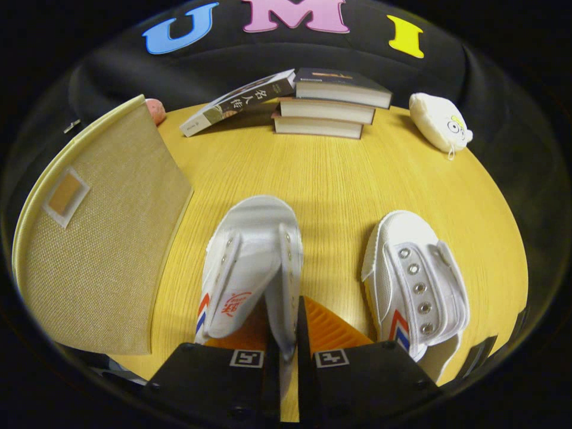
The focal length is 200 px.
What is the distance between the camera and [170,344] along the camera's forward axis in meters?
0.14

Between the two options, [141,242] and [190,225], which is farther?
[190,225]

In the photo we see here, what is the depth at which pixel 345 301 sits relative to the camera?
166mm

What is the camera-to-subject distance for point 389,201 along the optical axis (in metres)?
0.24

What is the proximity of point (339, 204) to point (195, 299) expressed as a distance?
211 mm

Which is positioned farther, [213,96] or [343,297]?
[213,96]

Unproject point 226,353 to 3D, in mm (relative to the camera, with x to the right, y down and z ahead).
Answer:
(-25, 66, 58)

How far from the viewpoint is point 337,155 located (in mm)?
300

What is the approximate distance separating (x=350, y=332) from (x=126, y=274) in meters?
0.20

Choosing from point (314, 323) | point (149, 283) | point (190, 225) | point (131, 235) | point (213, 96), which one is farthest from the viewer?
point (213, 96)

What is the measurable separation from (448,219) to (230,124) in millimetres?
475

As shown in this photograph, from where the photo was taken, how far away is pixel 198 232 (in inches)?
9.01

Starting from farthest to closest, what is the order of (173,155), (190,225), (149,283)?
(173,155) > (190,225) > (149,283)

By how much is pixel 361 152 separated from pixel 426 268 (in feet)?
0.82

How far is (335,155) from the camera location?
11.85 inches

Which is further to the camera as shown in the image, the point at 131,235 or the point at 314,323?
the point at 131,235

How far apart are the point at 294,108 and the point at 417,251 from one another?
31.2cm

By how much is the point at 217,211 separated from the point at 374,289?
0.693ft

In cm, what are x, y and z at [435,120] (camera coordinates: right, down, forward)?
(31.3, -23.3, 27.1)

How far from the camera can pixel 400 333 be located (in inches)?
3.80

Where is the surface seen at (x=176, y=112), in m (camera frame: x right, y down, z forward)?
(-0.401, -0.430, 0.537)

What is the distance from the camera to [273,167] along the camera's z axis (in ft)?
0.95

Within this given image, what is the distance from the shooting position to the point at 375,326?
13.1 centimetres
